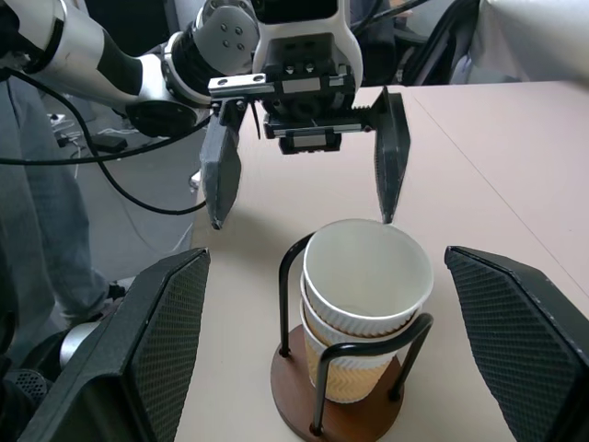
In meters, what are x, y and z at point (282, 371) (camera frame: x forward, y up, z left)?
(0.274, -0.113, 0.005)

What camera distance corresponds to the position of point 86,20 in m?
0.298

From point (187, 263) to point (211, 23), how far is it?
256mm

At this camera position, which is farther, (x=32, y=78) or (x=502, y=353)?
(x=32, y=78)

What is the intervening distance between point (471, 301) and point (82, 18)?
0.348 m

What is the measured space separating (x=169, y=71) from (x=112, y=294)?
1023 millimetres

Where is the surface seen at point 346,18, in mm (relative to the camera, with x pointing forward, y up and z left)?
(195, 110, -31)

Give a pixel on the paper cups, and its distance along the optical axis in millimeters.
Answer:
(366,269), 225 millimeters

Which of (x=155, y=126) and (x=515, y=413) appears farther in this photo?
(x=155, y=126)

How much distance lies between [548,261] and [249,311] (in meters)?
0.305

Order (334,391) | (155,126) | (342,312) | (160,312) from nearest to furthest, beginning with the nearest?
(160,312)
(342,312)
(334,391)
(155,126)

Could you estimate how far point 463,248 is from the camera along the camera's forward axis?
100 millimetres

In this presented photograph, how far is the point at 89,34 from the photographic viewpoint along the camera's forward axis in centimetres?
29.6

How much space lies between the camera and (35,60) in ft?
0.910

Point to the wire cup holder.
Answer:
(284, 308)

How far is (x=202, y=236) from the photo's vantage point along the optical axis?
1.293 feet

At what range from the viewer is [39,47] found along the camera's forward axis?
27.1 centimetres

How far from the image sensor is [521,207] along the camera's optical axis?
431mm

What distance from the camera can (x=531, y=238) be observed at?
39.4 centimetres
